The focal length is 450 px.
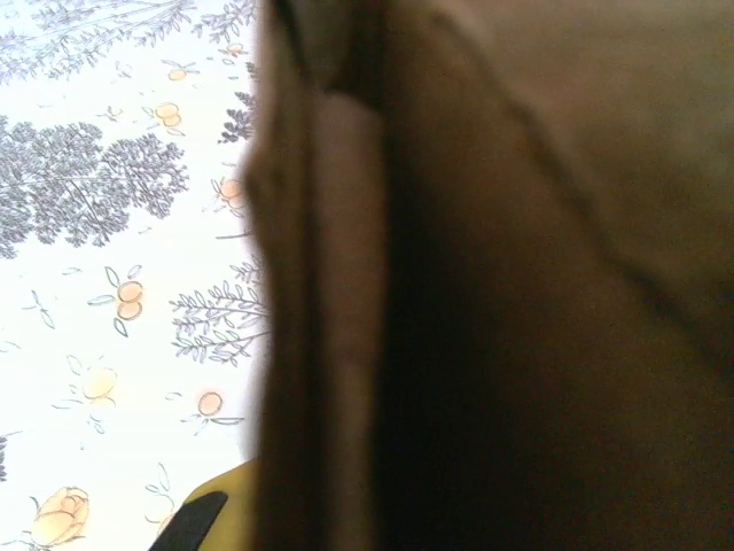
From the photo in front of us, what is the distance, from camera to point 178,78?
22.9 cm

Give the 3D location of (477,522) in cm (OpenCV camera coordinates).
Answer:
(3.6, 8.3, 14.9)

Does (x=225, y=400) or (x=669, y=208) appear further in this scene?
(x=669, y=208)

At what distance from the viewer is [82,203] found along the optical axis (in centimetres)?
19.8

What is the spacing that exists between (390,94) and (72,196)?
0.507 ft

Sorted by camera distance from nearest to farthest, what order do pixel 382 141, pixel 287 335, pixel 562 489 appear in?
1. pixel 562 489
2. pixel 287 335
3. pixel 382 141

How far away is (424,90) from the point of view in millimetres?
218

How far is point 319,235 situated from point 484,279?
71mm

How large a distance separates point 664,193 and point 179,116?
0.226 m

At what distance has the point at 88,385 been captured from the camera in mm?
166

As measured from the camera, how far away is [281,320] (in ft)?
0.590

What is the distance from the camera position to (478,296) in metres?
0.179

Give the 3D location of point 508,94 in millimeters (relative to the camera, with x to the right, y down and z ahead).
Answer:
(66, -86, 212)

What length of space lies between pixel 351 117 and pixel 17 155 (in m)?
0.158

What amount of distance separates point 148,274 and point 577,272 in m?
0.176

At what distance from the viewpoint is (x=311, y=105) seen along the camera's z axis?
21.8 centimetres

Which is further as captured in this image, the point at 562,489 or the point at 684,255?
the point at 684,255

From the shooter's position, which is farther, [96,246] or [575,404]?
[96,246]

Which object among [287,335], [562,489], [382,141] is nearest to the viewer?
[562,489]

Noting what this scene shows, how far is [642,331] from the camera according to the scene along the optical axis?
17.1cm

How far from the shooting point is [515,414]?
0.531 ft

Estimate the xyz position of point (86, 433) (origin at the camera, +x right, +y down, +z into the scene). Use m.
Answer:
(-0.102, 0.056, 0.159)

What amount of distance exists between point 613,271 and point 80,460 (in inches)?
8.35
